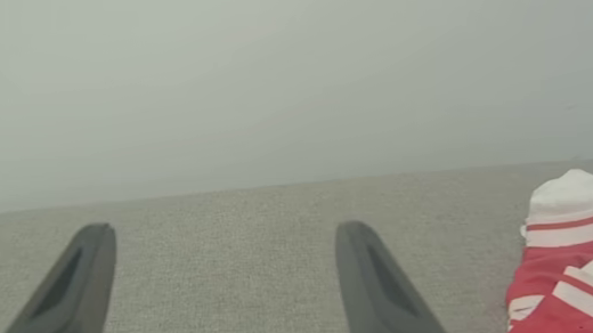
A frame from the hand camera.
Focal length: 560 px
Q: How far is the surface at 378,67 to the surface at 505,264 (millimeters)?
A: 348 millimeters.
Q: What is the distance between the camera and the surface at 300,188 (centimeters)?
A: 48.1 centimeters.
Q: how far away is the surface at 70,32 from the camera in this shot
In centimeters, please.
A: 60.5 centimeters.
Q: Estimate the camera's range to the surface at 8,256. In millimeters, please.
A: 402 millimeters.
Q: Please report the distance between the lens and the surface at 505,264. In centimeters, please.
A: 35.0 centimeters.
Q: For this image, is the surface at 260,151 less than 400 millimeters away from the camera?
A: No.
